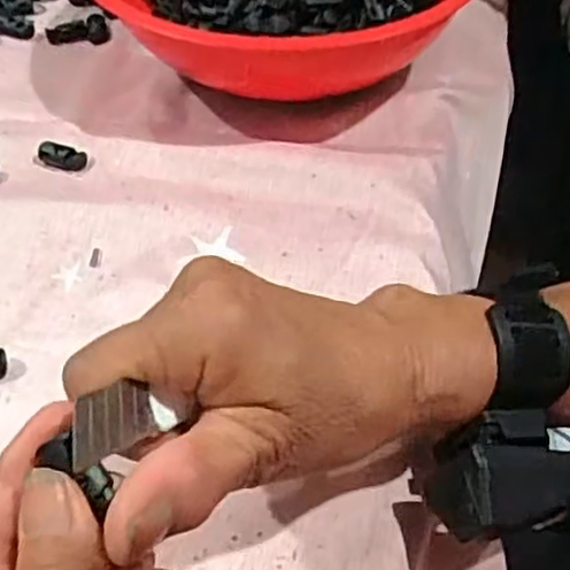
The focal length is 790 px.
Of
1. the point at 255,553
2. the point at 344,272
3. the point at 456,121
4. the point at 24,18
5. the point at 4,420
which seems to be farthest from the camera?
the point at 24,18

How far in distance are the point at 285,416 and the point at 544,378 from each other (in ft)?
0.371

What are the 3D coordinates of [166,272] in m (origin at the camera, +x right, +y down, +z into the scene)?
(-0.060, -0.006, 0.406)

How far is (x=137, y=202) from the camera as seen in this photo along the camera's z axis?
431 mm

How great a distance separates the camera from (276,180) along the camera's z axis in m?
0.440

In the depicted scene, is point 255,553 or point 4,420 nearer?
point 255,553

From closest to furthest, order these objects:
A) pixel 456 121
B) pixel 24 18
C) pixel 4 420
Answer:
pixel 4 420
pixel 456 121
pixel 24 18

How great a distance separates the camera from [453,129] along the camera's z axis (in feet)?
1.632

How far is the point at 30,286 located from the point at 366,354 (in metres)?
0.204

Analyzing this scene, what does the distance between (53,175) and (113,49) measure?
13.4cm

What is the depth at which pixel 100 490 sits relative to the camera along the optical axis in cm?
20.9

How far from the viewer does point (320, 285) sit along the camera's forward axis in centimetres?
39.7

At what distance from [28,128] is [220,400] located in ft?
1.020

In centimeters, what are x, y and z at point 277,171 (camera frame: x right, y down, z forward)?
(-0.4, -6.4, 44.4)

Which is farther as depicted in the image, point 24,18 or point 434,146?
point 24,18

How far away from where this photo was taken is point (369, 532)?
30.2cm

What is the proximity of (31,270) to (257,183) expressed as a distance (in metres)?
0.127

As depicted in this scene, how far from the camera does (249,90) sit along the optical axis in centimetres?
46.4

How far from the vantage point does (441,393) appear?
272 millimetres

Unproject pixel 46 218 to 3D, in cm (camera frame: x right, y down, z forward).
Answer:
(-12.4, -3.5, 42.3)

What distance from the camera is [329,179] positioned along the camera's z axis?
0.438m

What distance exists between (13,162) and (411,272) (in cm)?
23.9

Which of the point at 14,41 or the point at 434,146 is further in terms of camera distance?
the point at 14,41
